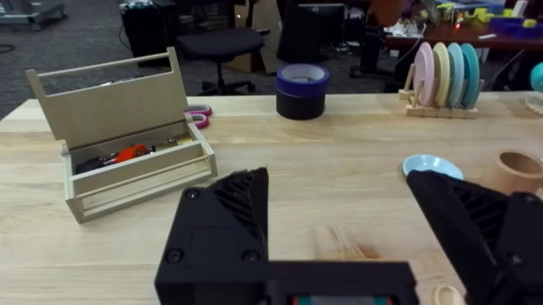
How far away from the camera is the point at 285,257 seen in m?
0.341

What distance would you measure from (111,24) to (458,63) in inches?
197.88

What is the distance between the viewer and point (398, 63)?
58.18 inches

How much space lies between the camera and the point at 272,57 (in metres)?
2.938

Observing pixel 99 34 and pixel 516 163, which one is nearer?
pixel 516 163

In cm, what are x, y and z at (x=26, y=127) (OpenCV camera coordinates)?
(-44.5, -5.2, 56.7)

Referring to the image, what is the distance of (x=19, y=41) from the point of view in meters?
3.905

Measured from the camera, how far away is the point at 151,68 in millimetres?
3013

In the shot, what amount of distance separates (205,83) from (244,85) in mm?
345

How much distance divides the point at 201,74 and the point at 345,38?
1636 mm

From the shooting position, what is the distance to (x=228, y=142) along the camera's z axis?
522mm

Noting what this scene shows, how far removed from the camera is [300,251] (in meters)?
0.348

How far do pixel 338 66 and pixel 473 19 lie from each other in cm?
156.4

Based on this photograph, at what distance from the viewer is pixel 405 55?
1.438 metres

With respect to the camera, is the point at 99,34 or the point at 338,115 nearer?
the point at 338,115

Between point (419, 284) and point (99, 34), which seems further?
point (99, 34)

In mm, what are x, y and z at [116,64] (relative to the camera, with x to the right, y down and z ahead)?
(-217, -129, 440)
